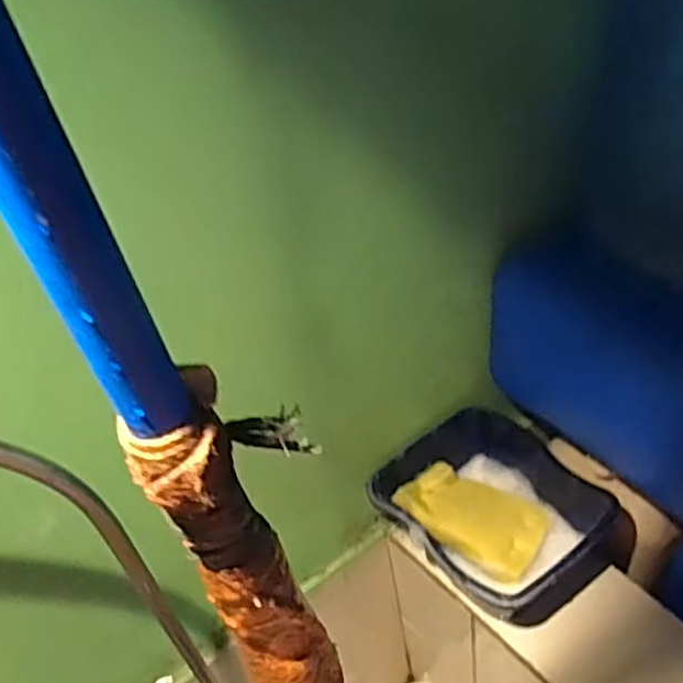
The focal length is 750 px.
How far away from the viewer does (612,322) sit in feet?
2.03

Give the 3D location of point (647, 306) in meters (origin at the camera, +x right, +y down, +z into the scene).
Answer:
(0.245, -0.024, 0.591)

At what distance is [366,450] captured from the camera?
27.71 inches

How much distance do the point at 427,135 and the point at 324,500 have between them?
1.052ft

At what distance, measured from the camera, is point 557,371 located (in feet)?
2.19

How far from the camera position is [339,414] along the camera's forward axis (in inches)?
25.77

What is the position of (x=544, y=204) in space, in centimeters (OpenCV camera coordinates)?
(17.1, -10.7, 64.3)

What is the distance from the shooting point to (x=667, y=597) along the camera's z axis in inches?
27.20

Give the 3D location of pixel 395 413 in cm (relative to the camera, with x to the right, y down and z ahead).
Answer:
(5.4, 7.3, 70.6)

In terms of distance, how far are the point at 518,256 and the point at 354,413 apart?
198mm

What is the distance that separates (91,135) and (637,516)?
0.57 metres

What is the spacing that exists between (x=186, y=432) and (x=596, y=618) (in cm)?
55.6

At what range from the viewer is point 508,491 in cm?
74.8

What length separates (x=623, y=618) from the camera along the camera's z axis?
637 mm

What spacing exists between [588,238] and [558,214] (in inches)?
1.30

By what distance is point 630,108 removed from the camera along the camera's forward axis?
58.4 centimetres

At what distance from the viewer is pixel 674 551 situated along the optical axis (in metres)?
0.68
